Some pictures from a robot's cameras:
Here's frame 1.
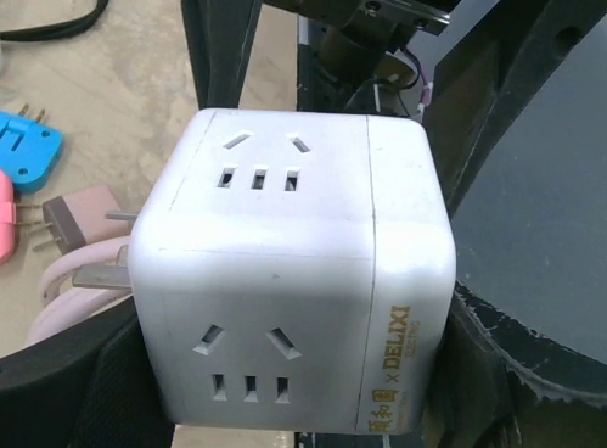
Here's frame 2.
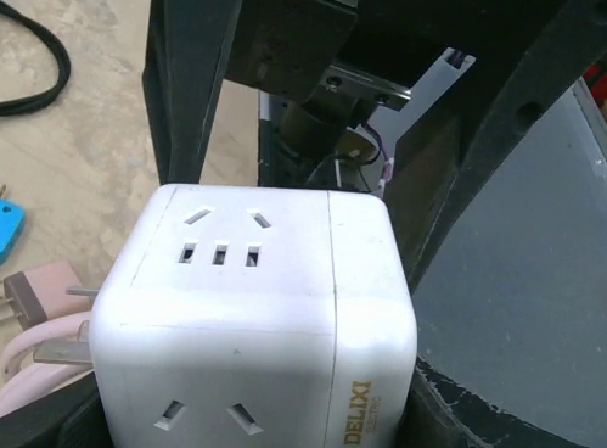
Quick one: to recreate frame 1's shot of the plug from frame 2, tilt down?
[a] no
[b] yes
b
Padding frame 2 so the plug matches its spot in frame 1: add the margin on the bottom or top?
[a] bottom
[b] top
a
